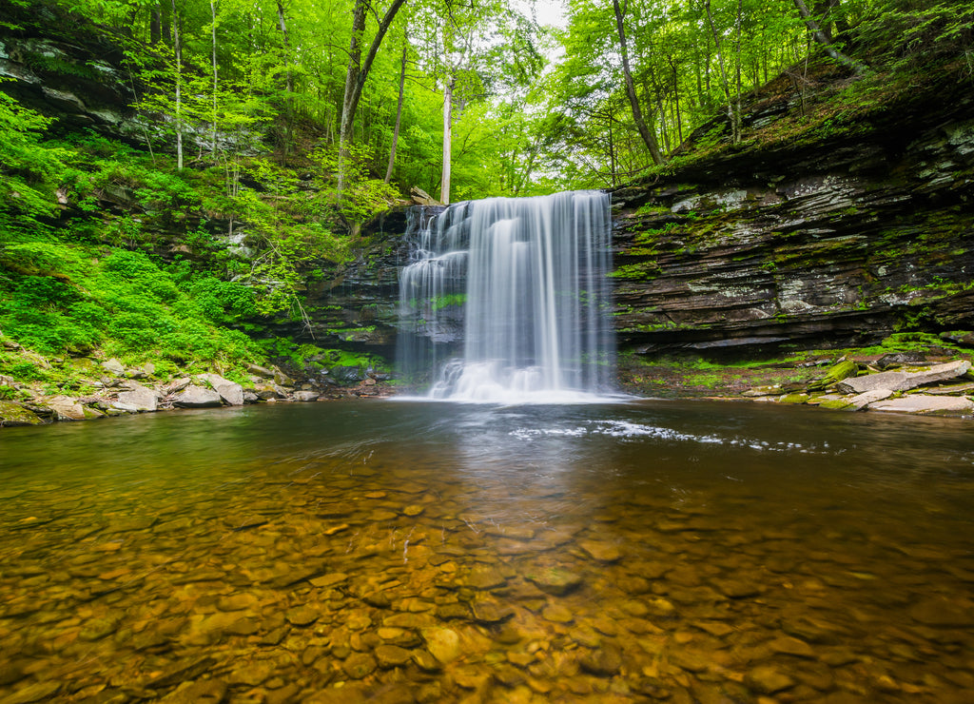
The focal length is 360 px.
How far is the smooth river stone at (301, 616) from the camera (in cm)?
142.5
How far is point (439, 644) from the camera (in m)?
1.294
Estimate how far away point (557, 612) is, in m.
1.424
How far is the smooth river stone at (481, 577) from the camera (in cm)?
167.2
